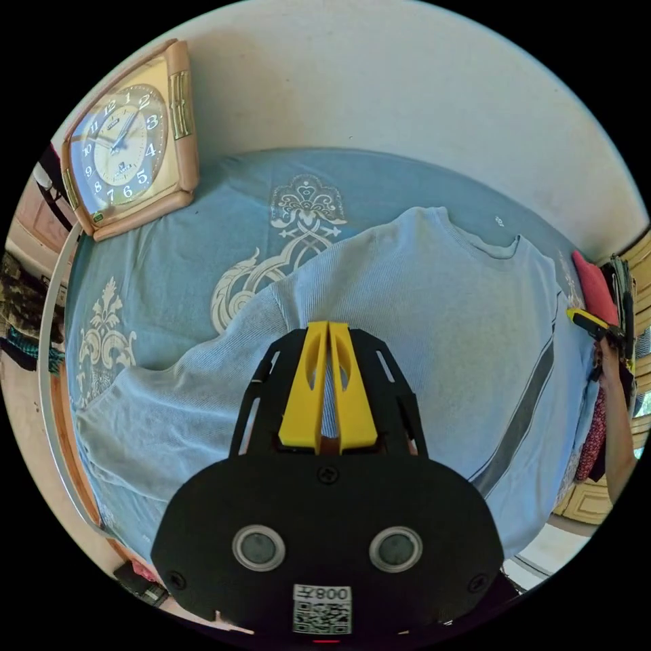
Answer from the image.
Q1. Which sits in front relative to the camera, the spot at [306, 163] or the spot at [355, 267]?
A1. Of the two, the spot at [306, 163] and the spot at [355, 267], the one nearest the camera is the spot at [355, 267].

Q2. dist the spot at [304, 411] to the spot at [232, 350]?
A2. The 3D distance between the spot at [304, 411] and the spot at [232, 350] comes to 0.151 m.

Q3. Tell me the distance between the spot at [306, 163] and the spot at [378, 418].
A3. A straight line from the spot at [306, 163] to the spot at [378, 418] would be 0.397 m long.

Q4. How far does the spot at [399, 251] lie from the point of view of this shot?
A4. The estimated depth of the spot at [399, 251] from the camera is 0.221 m.

